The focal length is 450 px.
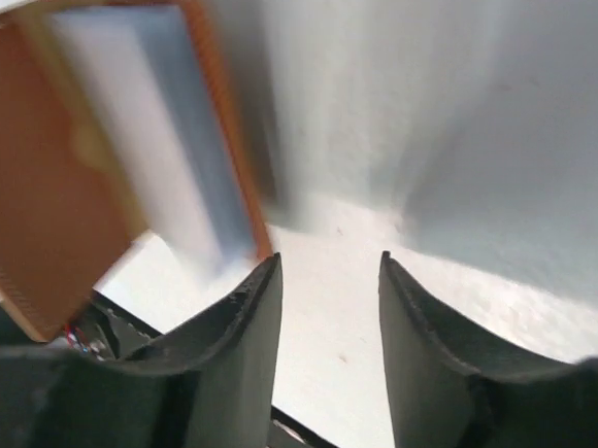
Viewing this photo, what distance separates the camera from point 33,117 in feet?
0.51

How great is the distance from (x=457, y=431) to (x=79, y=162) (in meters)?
0.16

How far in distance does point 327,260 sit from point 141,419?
14.1 cm

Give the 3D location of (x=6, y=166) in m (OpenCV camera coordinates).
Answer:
(-0.097, -0.019, 0.155)

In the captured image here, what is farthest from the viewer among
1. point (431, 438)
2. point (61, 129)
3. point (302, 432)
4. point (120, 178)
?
point (302, 432)

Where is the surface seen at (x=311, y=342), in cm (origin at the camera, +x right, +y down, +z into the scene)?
(0.7, 6.0, 22.7)

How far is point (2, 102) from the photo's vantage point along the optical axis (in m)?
0.15

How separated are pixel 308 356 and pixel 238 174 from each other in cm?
11.9

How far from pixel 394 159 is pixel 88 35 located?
0.334 feet

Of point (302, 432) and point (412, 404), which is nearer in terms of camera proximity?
point (412, 404)

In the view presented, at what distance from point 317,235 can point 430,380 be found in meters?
0.12

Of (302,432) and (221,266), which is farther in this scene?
(302,432)

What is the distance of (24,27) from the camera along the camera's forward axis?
0.15 meters

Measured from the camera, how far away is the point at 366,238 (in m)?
0.17

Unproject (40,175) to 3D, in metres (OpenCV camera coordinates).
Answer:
(-0.091, -0.017, 0.163)

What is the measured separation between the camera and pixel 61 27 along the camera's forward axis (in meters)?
0.15

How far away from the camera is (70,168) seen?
0.17 m

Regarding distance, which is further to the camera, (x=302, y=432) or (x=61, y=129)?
(x=302, y=432)

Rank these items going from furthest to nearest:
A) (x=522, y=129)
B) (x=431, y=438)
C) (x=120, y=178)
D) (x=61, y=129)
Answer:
(x=120, y=178) → (x=61, y=129) → (x=522, y=129) → (x=431, y=438)

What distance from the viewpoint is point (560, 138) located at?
0.345 ft

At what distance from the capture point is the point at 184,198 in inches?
6.35

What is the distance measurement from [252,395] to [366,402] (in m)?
0.15

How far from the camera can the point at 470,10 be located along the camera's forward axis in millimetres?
104
